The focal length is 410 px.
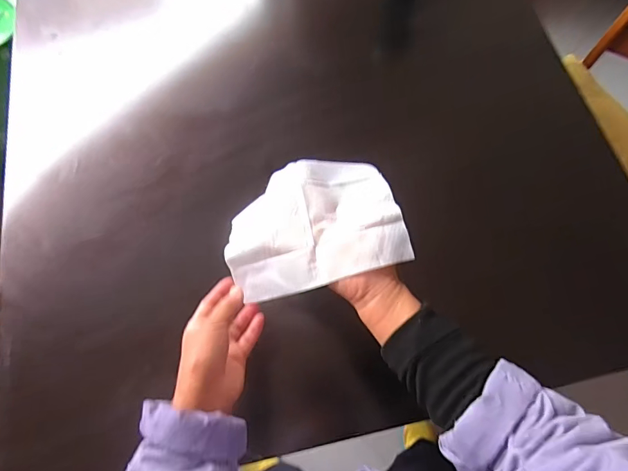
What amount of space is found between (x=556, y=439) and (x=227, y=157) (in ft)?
1.808

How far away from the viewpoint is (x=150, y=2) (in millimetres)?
876

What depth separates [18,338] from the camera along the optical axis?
0.549m

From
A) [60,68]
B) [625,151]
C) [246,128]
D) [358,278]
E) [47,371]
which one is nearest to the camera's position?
[358,278]

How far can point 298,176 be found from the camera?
0.458 meters

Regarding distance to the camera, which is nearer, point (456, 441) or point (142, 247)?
point (456, 441)

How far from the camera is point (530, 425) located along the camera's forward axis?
0.307 meters

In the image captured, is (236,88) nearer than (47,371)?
No

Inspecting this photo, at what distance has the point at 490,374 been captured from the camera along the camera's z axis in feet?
1.122

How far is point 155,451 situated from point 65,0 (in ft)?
2.707

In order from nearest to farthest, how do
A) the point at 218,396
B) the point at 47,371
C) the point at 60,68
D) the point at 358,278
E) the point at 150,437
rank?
the point at 150,437 → the point at 218,396 → the point at 358,278 → the point at 47,371 → the point at 60,68

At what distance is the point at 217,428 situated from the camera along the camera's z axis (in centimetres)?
32.9

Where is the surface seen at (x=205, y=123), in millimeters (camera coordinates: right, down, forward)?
(-181, -187, 681)

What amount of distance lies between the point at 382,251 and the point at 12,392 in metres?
0.500

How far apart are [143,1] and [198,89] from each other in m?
0.329

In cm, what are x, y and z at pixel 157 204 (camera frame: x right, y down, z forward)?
(-24.3, -4.8, 63.5)

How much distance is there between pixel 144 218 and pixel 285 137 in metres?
0.263

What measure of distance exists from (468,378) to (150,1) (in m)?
0.951

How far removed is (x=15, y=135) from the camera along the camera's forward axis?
67.3 cm

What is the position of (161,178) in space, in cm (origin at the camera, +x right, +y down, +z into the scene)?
(-24.2, -9.0, 64.7)

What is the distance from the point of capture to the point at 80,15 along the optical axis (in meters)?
0.781

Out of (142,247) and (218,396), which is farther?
(142,247)

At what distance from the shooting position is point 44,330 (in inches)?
21.63
